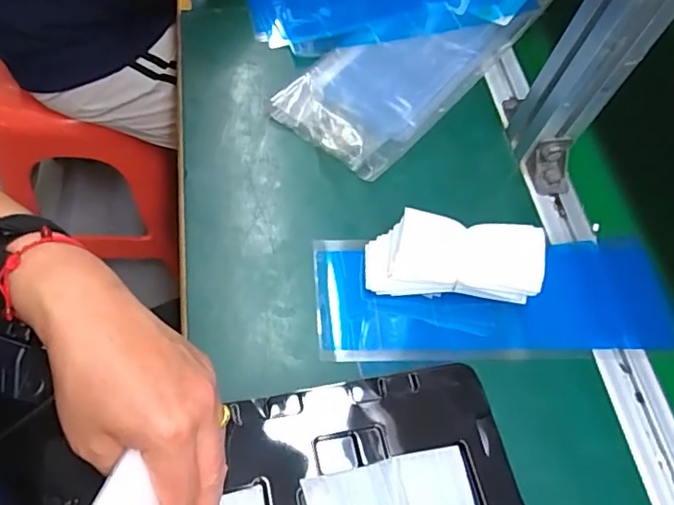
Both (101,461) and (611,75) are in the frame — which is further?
(611,75)

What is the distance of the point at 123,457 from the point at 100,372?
0.047 metres

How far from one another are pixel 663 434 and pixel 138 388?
0.364m

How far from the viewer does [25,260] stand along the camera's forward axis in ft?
0.907

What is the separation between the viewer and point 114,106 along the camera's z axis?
71.8 cm

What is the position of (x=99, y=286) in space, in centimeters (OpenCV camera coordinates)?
(-12.5, 1.8, 27.9)

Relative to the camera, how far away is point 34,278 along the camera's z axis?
271mm

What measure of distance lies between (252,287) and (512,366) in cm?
19.7

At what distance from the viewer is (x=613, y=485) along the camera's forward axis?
39.1cm

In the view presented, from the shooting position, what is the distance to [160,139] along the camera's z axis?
0.786 meters

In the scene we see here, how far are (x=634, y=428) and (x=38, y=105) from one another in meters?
0.806

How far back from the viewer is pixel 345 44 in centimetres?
54.0

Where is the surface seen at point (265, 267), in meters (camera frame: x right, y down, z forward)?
(-0.057, 0.012, 0.426)

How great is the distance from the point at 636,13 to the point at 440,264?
20.2cm

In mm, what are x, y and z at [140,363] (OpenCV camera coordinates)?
(-96, 54, 263)

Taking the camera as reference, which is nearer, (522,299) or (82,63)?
(522,299)

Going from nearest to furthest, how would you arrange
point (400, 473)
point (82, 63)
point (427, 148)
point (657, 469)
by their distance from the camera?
point (400, 473)
point (657, 469)
point (427, 148)
point (82, 63)

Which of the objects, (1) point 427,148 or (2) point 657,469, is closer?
(2) point 657,469

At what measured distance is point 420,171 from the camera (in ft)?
1.599

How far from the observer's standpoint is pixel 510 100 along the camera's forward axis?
20.90 inches

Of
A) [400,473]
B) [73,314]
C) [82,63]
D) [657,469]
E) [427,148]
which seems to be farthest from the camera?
[82,63]

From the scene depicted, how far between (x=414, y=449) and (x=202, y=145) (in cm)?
29.9

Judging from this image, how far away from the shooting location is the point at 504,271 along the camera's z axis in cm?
39.8
